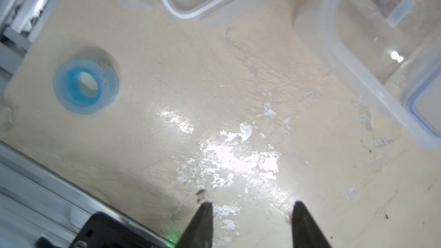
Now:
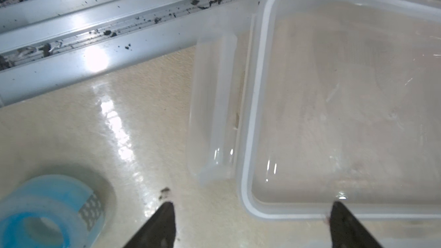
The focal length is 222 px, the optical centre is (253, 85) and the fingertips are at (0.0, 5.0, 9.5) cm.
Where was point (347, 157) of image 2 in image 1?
out of view
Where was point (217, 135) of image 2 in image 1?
out of view
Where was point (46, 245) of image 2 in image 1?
[92, 93]
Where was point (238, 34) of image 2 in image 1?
out of view
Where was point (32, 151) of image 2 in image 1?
[61, 54]
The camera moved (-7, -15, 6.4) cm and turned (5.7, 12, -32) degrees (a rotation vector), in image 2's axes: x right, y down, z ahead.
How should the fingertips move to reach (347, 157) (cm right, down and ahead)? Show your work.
Same point in image 1: out of view, so can't triangulate
Depth by eye ≈ 14.8 cm
Right of the camera ≈ 6.3 cm
Down from the camera ≈ 4.5 cm
Offset = (right, down, depth) − fingertips = (6.3, 4.5, 14.8) − (0.0, 5.0, 9.5) = (6.3, -0.5, 5.3) cm
Between the fingers? no
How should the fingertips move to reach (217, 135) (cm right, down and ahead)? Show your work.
Same point in image 1: out of view, so can't triangulate
Depth by eye ≈ 13.5 cm
Right of the camera ≈ -2.2 cm
Down from the camera ≈ 2.8 cm
Offset = (right, down, depth) − fingertips = (-2.2, 2.8, 13.5) − (0.0, 5.0, 9.5) = (-2.2, -2.2, 4.0) cm
Between the fingers? no
